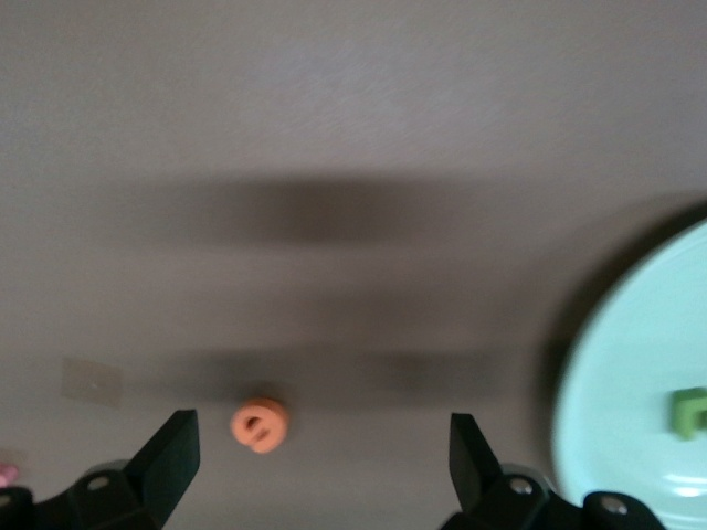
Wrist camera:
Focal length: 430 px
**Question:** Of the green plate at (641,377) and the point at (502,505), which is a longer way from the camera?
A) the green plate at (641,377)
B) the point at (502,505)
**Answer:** A

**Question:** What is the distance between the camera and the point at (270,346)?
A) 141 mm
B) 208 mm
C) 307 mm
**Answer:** B

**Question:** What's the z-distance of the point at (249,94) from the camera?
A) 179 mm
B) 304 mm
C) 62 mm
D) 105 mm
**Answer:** A

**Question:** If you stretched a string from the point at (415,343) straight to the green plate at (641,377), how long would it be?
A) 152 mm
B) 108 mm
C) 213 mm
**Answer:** B

